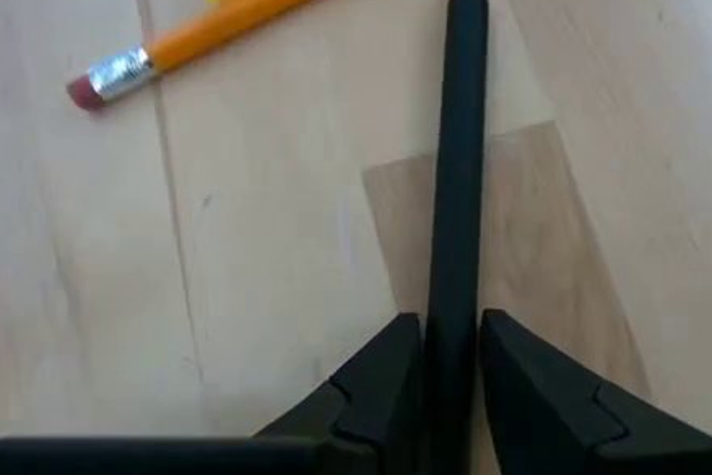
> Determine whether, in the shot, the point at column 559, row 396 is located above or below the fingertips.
below
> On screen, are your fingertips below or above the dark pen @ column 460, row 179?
below
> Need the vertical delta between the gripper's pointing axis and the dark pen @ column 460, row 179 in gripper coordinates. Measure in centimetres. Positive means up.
3.2
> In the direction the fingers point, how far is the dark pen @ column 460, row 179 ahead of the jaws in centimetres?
0.9
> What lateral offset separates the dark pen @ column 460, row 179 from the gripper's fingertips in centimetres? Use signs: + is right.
0.1
